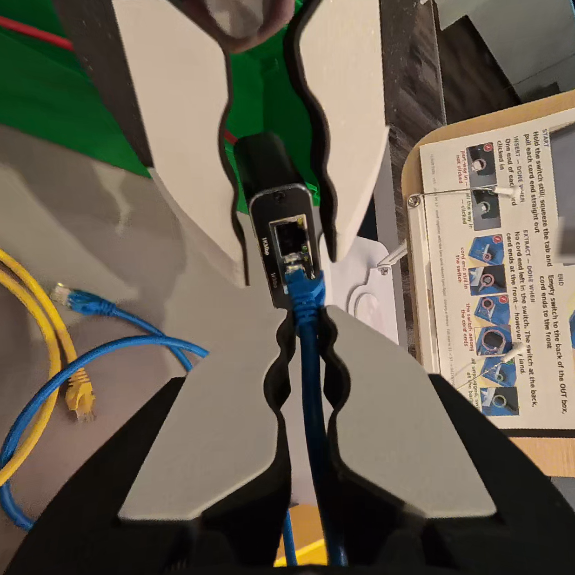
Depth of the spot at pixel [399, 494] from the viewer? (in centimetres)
The spot at pixel [399, 494] sits about 6.1 centimetres away.
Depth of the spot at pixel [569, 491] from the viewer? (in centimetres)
The spot at pixel [569, 491] sits about 329.6 centimetres away.
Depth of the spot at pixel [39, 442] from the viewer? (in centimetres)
The spot at pixel [39, 442] sits about 24.8 centimetres away.
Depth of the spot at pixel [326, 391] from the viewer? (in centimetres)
The spot at pixel [326, 391] sits about 10.5 centimetres away.
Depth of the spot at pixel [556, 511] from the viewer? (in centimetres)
The spot at pixel [556, 511] sits about 5.7 centimetres away.
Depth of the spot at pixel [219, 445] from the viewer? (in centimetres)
The spot at pixel [219, 445] sits about 7.4 centimetres away.
